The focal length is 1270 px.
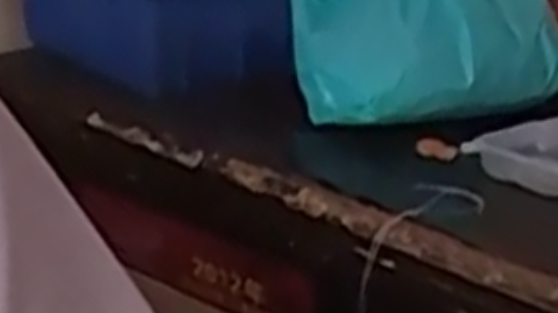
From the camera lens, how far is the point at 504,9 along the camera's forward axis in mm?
890

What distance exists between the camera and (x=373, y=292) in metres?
0.764

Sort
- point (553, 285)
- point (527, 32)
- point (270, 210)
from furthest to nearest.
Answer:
point (527, 32) > point (270, 210) > point (553, 285)

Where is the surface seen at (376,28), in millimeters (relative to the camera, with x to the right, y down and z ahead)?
(68, -88, 883)

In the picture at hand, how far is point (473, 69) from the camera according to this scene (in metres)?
0.872

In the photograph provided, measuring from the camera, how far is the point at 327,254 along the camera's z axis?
777 millimetres

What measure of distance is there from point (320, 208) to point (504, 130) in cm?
16.5

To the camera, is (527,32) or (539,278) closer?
(539,278)

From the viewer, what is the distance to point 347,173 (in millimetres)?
825

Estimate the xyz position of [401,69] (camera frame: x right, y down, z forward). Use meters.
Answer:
(0.084, -0.060, 0.875)

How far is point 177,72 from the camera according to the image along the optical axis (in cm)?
91.9

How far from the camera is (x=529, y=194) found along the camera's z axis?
80.0cm

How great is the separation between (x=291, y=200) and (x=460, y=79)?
163 mm

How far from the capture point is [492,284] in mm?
698

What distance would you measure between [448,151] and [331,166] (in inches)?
3.23

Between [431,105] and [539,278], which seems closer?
[539,278]

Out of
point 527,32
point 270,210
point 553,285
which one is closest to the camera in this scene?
point 553,285

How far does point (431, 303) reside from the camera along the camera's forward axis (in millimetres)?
728

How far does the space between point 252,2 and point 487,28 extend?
17.2cm

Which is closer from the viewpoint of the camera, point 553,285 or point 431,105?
point 553,285

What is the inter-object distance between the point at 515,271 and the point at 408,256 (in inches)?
2.65

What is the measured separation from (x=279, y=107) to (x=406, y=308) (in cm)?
20.0

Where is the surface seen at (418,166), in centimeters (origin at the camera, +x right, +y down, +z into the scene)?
(9.3, 0.7, 84.1)
